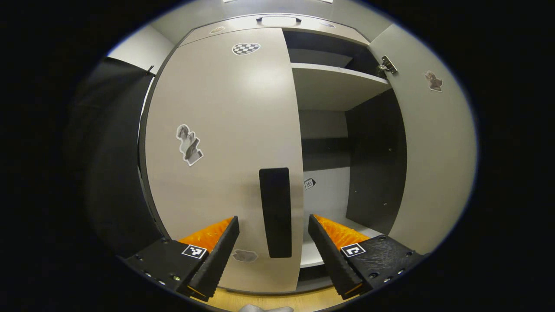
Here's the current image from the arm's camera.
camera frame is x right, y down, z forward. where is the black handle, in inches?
(0.0, 2.8, 5.9)

